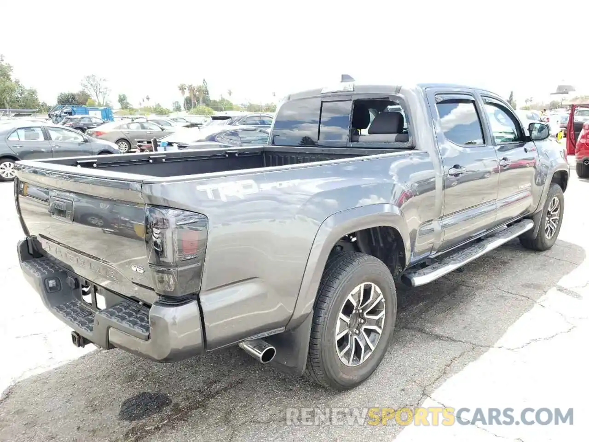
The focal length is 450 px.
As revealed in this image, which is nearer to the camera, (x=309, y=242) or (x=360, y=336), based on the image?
(x=309, y=242)

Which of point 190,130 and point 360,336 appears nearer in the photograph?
point 360,336

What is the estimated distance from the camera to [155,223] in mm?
1969

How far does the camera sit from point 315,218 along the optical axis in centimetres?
245

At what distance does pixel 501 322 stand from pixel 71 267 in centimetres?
327

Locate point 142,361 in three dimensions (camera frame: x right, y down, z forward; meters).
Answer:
(-1.12, 1.04, 3.34)

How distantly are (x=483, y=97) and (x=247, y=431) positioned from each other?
3.57 m

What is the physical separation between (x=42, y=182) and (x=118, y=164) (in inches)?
38.3

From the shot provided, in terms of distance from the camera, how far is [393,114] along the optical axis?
3719 millimetres

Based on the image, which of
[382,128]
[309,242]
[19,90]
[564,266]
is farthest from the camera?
[19,90]

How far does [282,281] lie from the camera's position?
2.33 meters

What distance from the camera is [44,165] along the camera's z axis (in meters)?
2.71

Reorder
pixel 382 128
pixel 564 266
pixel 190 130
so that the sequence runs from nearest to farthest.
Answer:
1. pixel 382 128
2. pixel 564 266
3. pixel 190 130

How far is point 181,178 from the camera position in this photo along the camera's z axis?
1.99 meters

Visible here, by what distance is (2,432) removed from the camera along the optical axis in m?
2.62

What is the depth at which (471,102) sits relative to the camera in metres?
4.12

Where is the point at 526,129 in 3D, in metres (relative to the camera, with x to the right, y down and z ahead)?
(2.48, -0.97, 4.84)

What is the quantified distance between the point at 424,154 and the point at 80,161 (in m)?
2.56

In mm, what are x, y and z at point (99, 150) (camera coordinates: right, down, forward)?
(-5758, -2068, 13375)

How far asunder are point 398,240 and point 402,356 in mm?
857

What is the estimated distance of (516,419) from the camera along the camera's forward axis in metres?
2.62

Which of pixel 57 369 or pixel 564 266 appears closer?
pixel 57 369

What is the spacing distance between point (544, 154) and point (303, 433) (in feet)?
13.7
